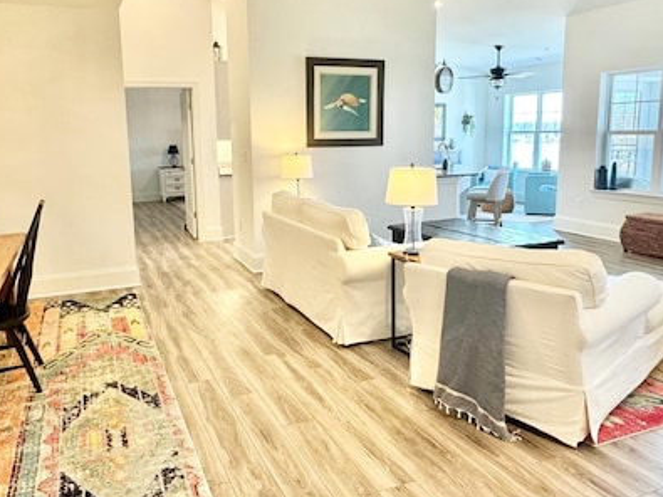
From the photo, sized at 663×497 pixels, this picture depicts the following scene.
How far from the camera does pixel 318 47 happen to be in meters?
5.48

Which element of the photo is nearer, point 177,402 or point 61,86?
point 177,402

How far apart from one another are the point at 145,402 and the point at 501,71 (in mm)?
8427

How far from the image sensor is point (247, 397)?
10.0 ft

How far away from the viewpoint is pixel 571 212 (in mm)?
7757

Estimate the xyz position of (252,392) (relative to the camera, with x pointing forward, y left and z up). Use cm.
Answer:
(311, 46, -82)

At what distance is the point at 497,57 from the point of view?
35.1 ft

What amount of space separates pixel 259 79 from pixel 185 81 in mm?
1839

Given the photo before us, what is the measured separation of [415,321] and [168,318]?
84.5 inches

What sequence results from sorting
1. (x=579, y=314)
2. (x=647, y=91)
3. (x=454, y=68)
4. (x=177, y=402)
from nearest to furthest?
(x=579, y=314) → (x=177, y=402) → (x=647, y=91) → (x=454, y=68)

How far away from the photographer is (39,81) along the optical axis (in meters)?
4.45

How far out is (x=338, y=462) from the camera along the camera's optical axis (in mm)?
2453

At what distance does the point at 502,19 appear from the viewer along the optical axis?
8.05 m

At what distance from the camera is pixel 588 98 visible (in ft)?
23.8

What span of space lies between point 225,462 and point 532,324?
154 centimetres

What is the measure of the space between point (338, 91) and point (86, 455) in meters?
4.30

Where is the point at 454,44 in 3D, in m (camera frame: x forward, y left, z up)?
(10.40, -2.37, 4.00)

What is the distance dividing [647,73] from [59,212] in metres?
6.83

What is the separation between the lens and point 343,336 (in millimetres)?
3739

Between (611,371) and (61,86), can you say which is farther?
(61,86)

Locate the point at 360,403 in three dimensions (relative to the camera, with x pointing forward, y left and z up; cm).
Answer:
(298, -15, -84)

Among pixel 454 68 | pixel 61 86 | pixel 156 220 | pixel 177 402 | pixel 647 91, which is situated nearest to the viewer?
pixel 177 402

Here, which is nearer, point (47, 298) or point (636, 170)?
point (47, 298)
